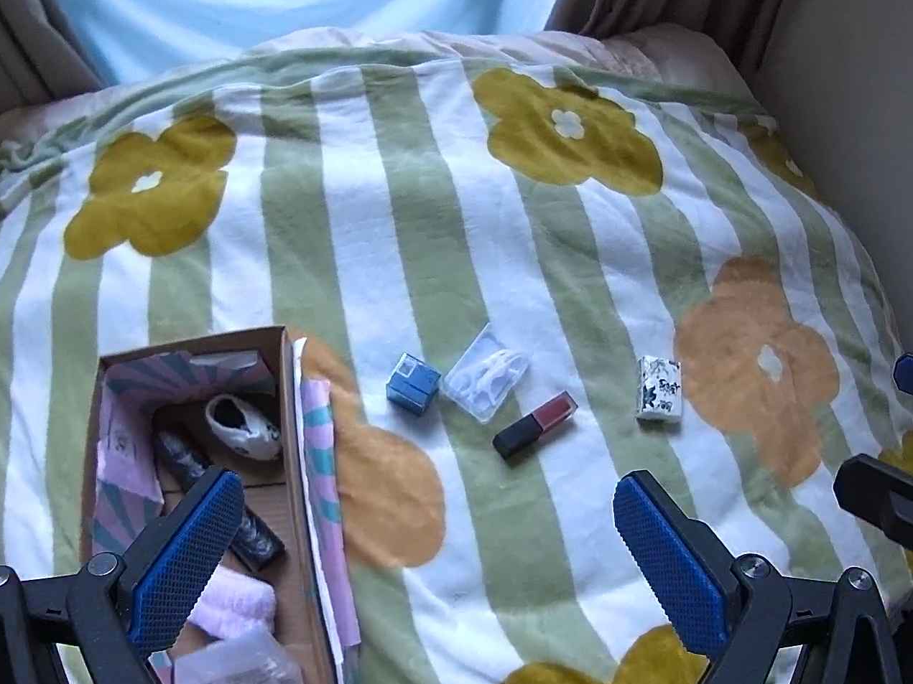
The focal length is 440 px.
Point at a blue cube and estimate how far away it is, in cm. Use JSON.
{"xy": [412, 384], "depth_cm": 37.3}
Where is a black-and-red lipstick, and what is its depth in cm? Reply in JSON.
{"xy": [535, 425], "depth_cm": 37.8}
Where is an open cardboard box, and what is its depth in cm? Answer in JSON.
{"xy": [315, 540], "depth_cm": 24.5}
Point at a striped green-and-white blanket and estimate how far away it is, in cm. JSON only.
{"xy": [502, 230], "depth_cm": 45.2}
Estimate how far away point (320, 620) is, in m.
0.220
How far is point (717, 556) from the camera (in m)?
0.069
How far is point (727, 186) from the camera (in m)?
0.483
